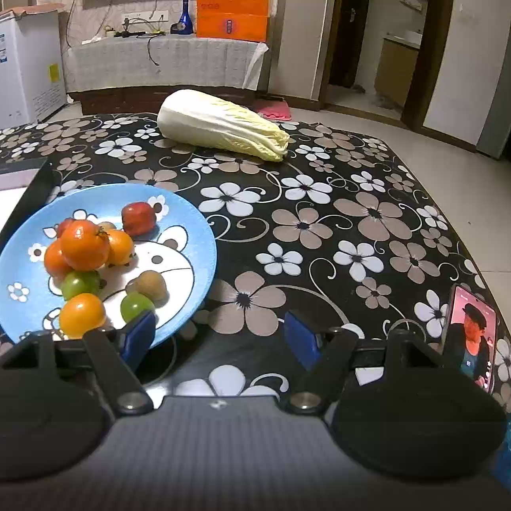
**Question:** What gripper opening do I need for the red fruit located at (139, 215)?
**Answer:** about 3.3 cm

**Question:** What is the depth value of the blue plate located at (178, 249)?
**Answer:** about 27.5 cm

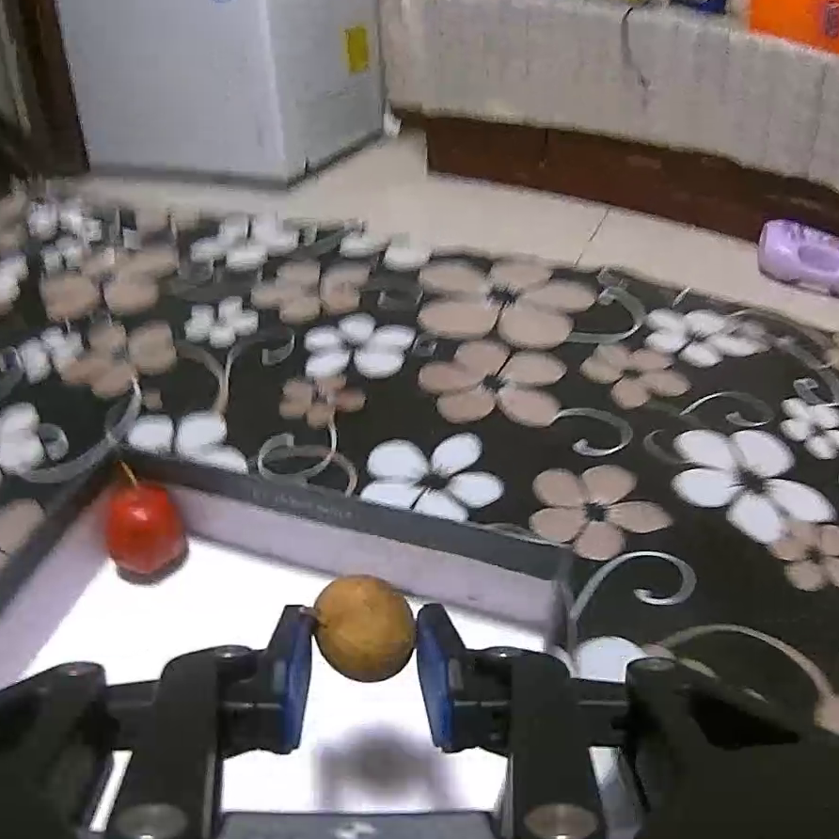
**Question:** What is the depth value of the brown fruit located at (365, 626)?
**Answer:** about 13.1 cm

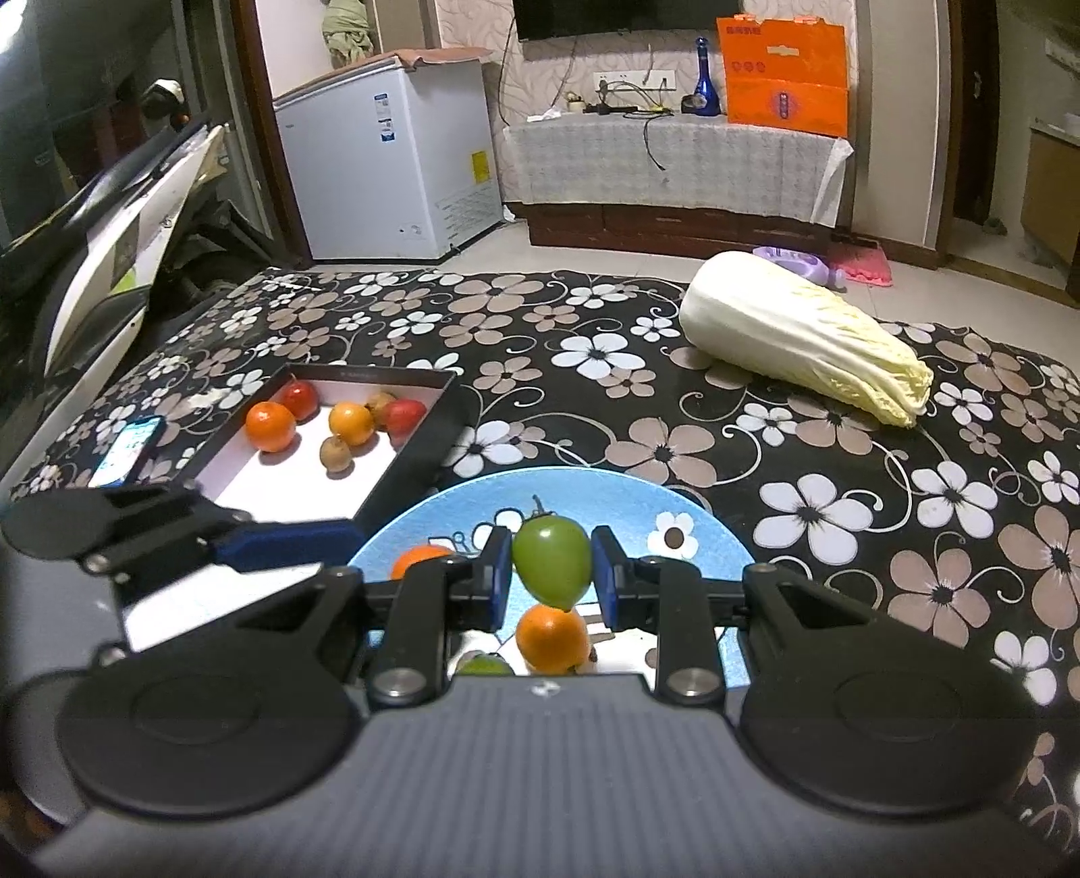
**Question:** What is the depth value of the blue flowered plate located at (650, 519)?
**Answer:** about 24.7 cm

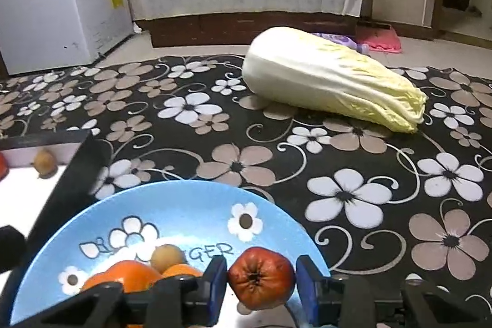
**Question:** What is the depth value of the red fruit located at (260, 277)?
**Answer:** about 13.2 cm

